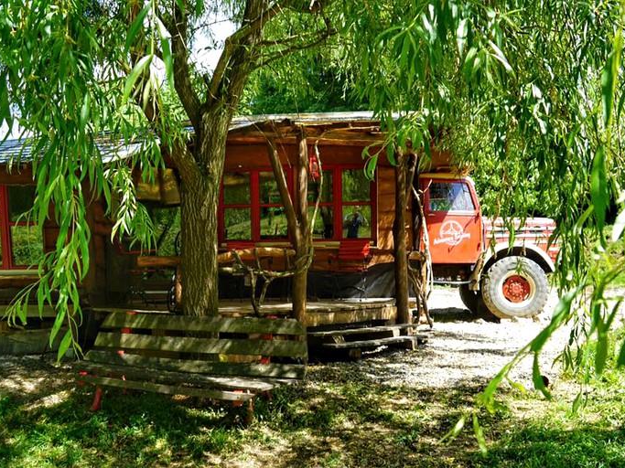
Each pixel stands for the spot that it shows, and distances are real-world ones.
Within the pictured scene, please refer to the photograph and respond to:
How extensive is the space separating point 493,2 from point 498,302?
24.2ft

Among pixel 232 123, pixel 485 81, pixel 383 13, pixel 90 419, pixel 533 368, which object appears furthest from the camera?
pixel 232 123

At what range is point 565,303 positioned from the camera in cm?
114

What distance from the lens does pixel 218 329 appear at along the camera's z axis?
5.26m

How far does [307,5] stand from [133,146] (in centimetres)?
293

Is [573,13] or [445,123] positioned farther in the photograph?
[445,123]

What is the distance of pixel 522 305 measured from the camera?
376 inches

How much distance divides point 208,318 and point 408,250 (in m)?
4.09

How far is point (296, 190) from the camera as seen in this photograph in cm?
667

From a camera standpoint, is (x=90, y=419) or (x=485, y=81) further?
(x=90, y=419)

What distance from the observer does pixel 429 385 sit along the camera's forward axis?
19.8 feet

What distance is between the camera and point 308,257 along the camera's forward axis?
6176 millimetres

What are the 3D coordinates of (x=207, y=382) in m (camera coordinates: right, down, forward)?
(-0.94, 1.33, 4.86)

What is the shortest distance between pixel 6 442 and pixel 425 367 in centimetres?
455

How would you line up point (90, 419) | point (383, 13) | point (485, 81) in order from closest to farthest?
point (485, 81) < point (383, 13) < point (90, 419)

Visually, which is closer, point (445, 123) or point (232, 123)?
point (445, 123)

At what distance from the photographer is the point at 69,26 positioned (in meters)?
2.67

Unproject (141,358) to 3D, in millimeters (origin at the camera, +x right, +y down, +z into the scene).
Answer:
(-1742, 1272, 5538)

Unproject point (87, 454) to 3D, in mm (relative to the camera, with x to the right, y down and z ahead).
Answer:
(-1843, 1810, 4456)

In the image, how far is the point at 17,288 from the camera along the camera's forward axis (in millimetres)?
8277

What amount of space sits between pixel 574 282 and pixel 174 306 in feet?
15.8

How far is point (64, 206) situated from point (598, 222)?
2.16 meters

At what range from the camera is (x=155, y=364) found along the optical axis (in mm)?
5400
